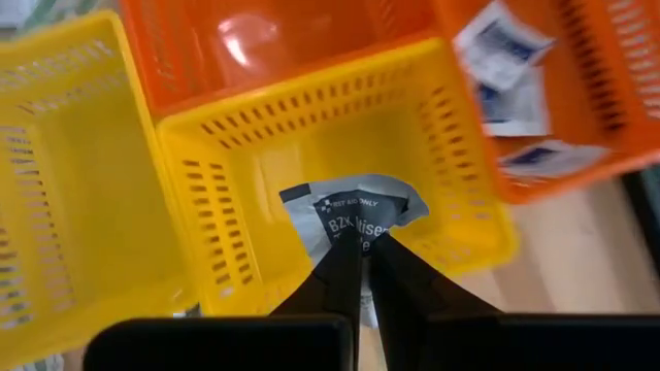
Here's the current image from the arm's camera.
Where along the depth axis is the spot at pixel <395, 147>, counting from the camera?
Maybe 0.213 metres.
From the camera, how far is the spot at pixel <551, 43>?
Its depth is about 0.208 metres.
Give the 3D distance separating the spot at pixel <536, 127> and the spot at pixel <551, 43>.
roughly 0.053 metres
How far does the camera sit from the spot at pixel <142, 267>?
It's roughly 0.210 metres from the lens.
Compute the depth of the spot at pixel <536, 127> in camera coordinates.
Roughly 0.207 metres from the viewpoint.
